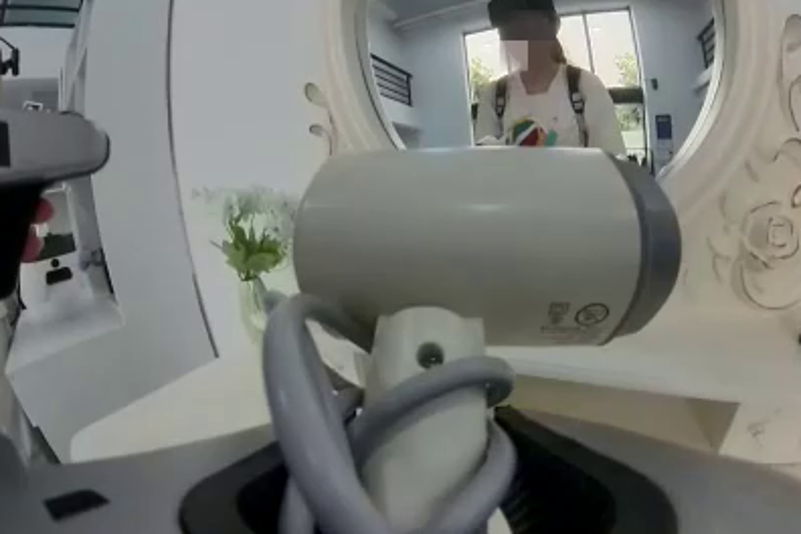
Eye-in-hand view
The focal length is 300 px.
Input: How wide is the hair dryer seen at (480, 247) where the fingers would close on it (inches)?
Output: 2.6 inches
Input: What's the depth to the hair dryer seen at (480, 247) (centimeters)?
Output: 9.2 centimeters
